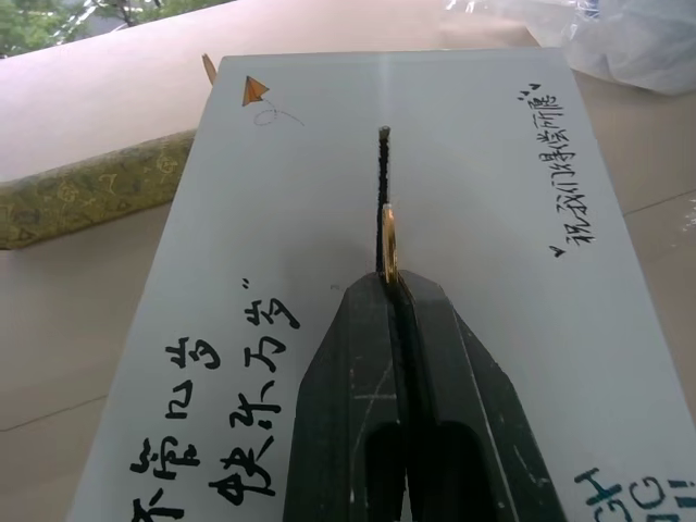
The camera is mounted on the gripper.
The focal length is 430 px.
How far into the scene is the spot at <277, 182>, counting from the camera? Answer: ~12.7 cm
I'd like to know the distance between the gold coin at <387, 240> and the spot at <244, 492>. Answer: ~6.1 cm
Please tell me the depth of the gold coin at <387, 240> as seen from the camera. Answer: ~10.3 cm
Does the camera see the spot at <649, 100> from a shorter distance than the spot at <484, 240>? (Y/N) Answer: N
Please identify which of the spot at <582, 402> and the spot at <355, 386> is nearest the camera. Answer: The spot at <355, 386>
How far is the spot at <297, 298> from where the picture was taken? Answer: ~10.6 cm
